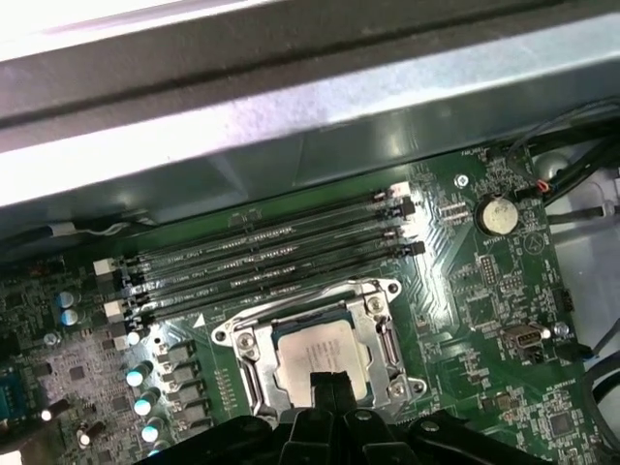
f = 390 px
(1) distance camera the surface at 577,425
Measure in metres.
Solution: 0.215 metres
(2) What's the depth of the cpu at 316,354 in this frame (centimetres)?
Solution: 19.5 centimetres
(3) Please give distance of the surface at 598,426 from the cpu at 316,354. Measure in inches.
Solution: 6.4 inches
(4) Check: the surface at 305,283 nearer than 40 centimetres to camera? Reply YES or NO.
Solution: YES
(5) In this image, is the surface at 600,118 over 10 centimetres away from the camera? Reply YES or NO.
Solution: YES
